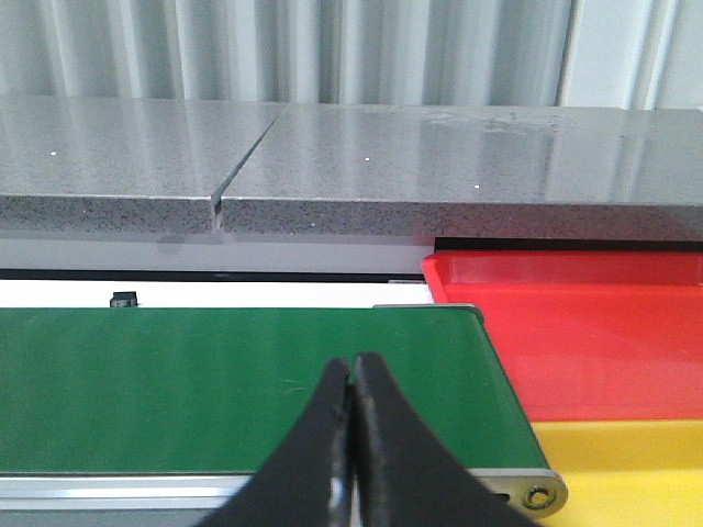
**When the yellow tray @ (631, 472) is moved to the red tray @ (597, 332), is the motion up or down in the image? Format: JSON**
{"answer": "up"}

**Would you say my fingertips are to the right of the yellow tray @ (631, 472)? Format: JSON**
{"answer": false}

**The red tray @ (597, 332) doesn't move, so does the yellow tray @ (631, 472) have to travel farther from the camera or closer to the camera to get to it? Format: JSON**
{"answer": "farther"}

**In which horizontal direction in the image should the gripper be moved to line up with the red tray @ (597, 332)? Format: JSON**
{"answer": "right"}

